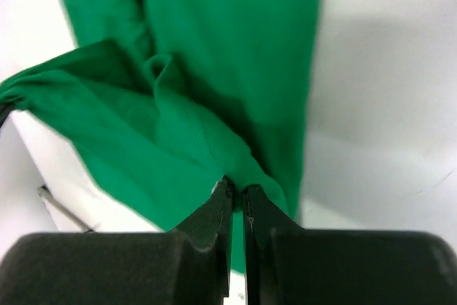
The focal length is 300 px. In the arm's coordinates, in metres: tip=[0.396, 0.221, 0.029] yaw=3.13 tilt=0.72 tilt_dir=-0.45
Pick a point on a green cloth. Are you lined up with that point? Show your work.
Green cloth: at (183, 42)
Spot straight below the gripper: (265, 156)
Offset right in the image ≈ -0.060 m
Offset up in the image ≈ 0.054 m
Image right, in the arm's axes = (cos(yaw), sin(yaw)) = (cos(3.13), sin(3.13)) = (-1.000, 0.012)
Image up, in the arm's axes = (-sin(yaw), cos(yaw)) = (-0.012, -1.000)
Move = offset right · image right + offset up · image up = -0.060 · (-1.000, 0.012) + 0.054 · (-0.012, -1.000) = (0.059, -0.055) m
Target = tip + move = (0.396, 0.221) + (0.059, -0.055) = (0.455, 0.166) m
Distance to move = √(0.059² + (-0.055)²) = 0.081 m
Lined up (within 0.02 m)? 0.081 ≥ 0.02, so no
